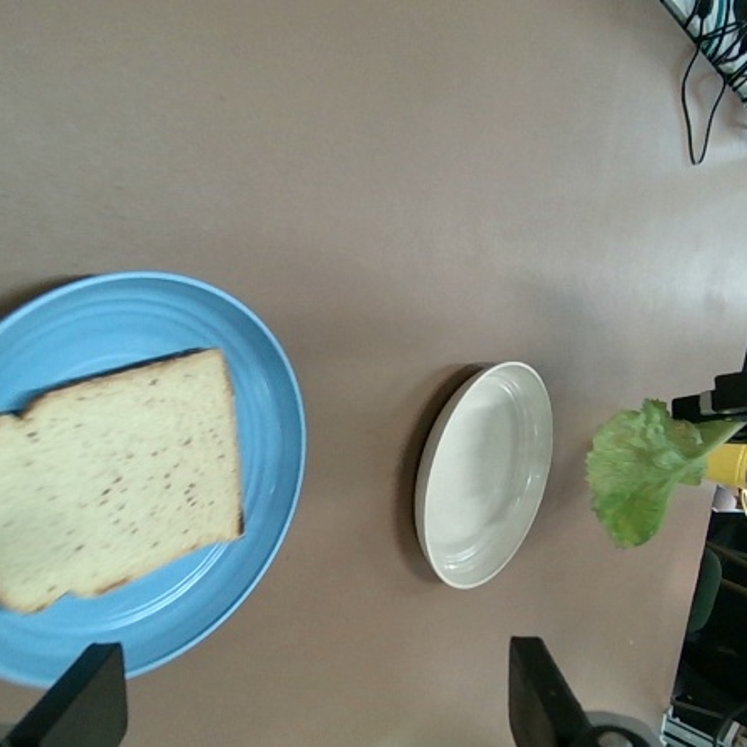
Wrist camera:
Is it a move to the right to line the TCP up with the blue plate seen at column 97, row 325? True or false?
false

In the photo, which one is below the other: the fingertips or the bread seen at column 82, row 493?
the fingertips

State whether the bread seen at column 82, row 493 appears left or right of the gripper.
left

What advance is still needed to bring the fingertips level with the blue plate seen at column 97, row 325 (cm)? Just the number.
13.8

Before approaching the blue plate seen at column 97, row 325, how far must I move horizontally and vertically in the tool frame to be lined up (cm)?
11.0 to the left, 8.8 up

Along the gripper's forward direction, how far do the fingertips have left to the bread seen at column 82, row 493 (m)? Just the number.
0.132

